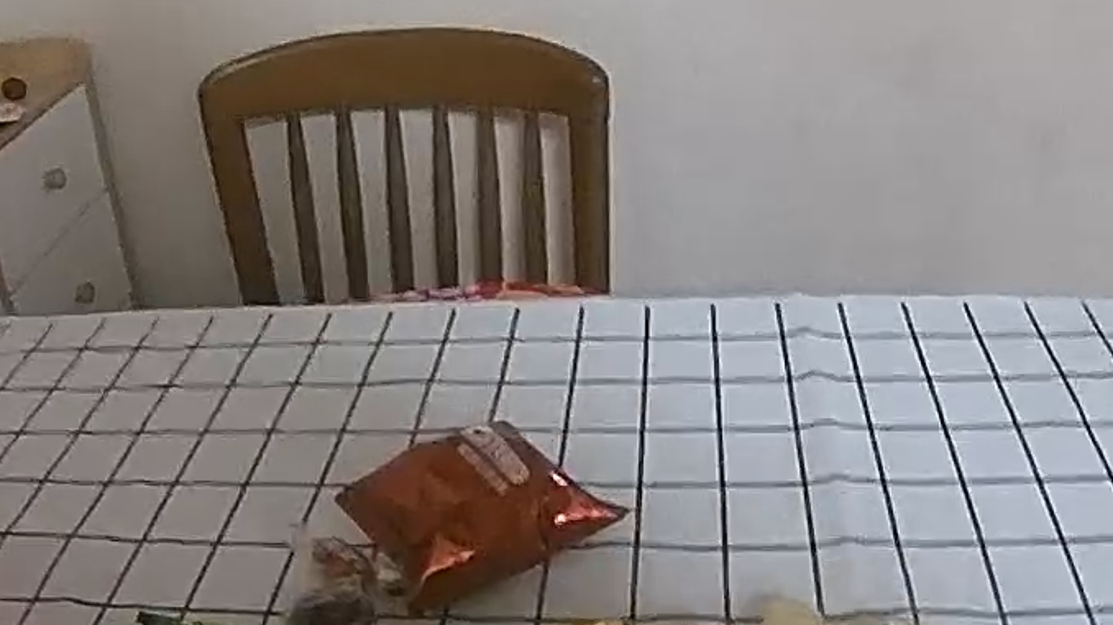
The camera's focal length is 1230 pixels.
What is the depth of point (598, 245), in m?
1.228
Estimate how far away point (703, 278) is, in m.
1.385
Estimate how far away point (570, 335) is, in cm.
69.7
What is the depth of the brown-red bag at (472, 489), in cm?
51.9
